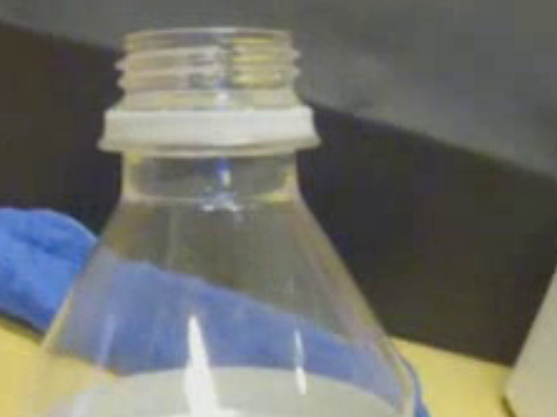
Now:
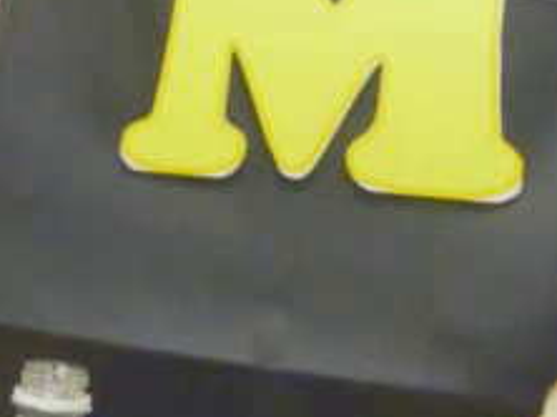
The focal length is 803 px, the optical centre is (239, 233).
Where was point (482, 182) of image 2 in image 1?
out of view
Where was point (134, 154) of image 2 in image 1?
out of view
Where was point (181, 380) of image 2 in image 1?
hidden
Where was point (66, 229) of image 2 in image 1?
out of view
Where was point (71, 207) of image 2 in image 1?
out of view
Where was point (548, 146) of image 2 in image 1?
out of view
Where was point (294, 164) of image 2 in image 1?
out of view
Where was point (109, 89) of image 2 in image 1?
out of view
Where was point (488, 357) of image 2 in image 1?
out of view
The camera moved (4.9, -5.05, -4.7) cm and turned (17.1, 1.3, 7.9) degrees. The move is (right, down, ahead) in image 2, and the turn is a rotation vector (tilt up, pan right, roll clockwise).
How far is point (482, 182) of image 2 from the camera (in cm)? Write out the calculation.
In image 1: out of view, so can't triangulate
Estimated depth ≈ 65.3 cm
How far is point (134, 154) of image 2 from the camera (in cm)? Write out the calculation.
In image 1: out of view, so can't triangulate
Estimated depth ≈ 73.3 cm
